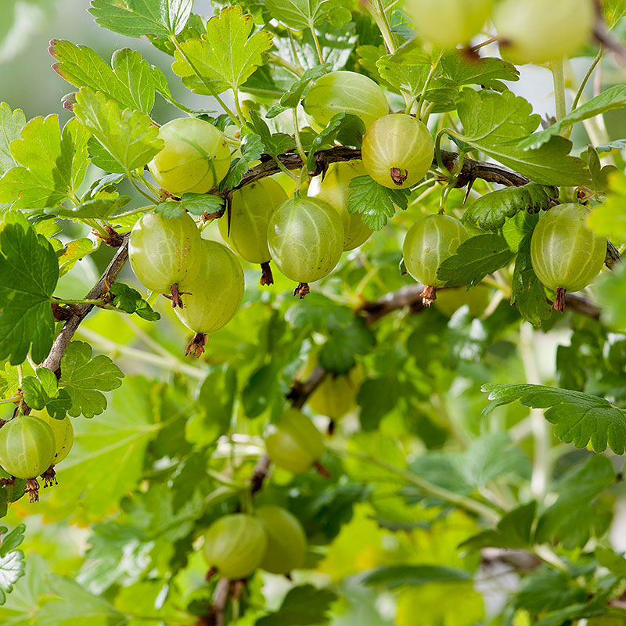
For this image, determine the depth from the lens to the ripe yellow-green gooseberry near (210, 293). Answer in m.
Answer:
Its depth is about 0.221m.
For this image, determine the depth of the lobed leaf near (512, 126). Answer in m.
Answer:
Its depth is about 0.216m.
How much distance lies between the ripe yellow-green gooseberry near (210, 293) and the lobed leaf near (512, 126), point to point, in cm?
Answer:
7.4cm
